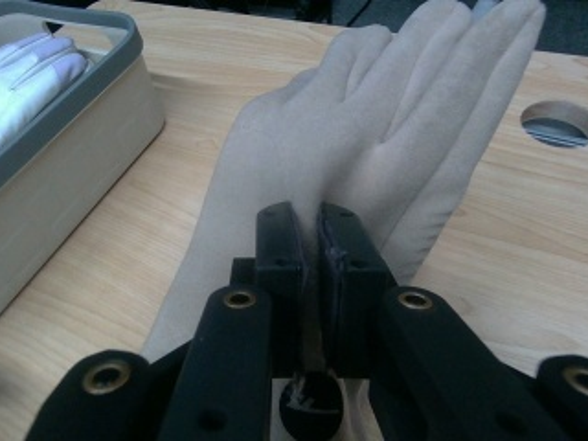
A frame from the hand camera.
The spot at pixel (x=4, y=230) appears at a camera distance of 23.2 cm.
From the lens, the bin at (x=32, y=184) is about 23.9 cm away.
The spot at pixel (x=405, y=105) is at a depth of 12.1 cm.
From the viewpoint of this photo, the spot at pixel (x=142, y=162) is 32.4 cm away.
